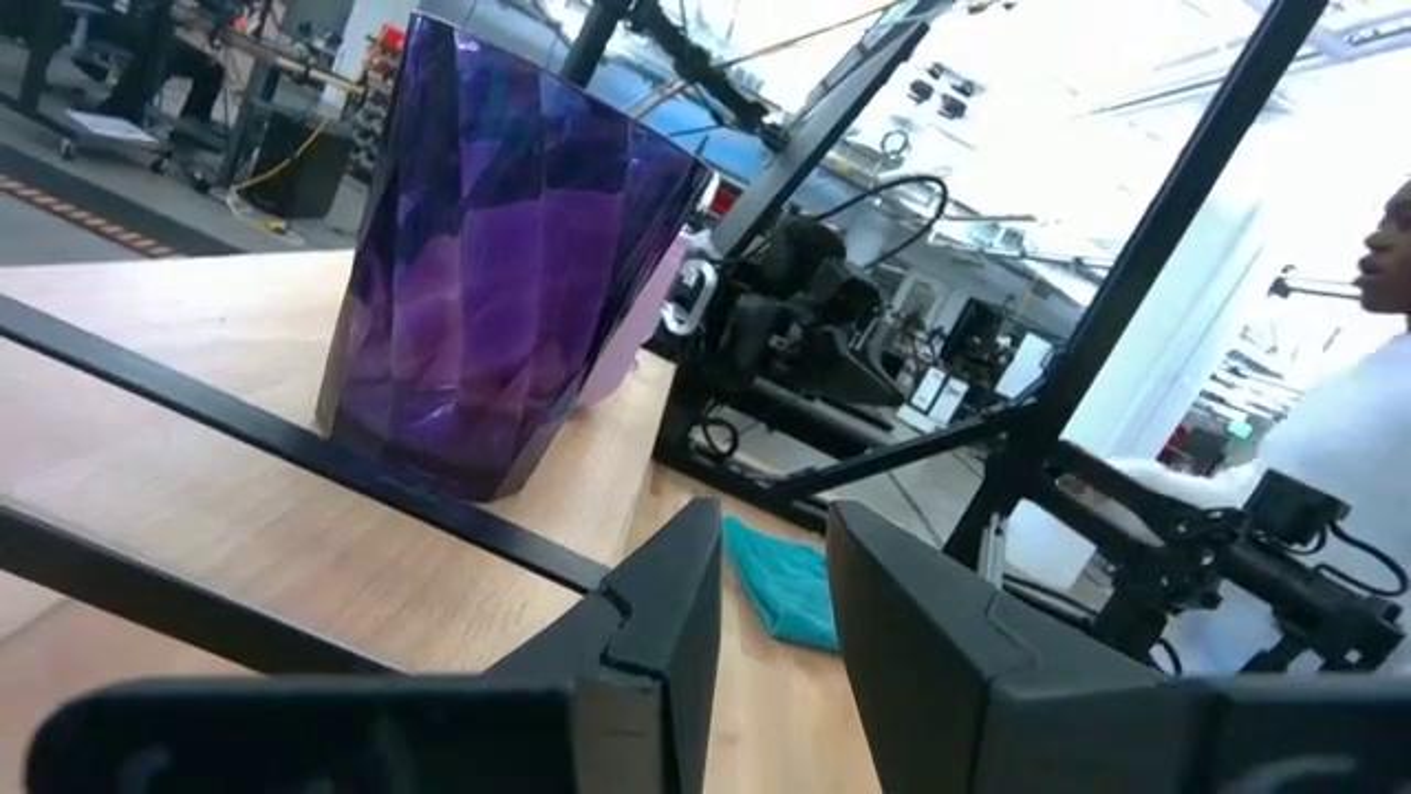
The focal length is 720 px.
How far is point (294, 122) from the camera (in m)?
3.856
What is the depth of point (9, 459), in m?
0.143
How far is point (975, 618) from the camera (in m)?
0.068
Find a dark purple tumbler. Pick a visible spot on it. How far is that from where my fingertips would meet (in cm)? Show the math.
Where the fingertips would meet: at (777, 528), depth ≈ 11.0 cm
Dark purple tumbler: at (536, 195), depth ≈ 17.3 cm
Ahead = object depth - fingertip depth = 17.3 - 11.0 = 6.3 cm
Right of the fingertips ≈ -5.2 cm
Down from the fingertips ≈ -6.9 cm
Distance = √(ahead² + right² + down²) = √(6.3² + (-5.2)² + (-6.9)²) = 10.7 cm
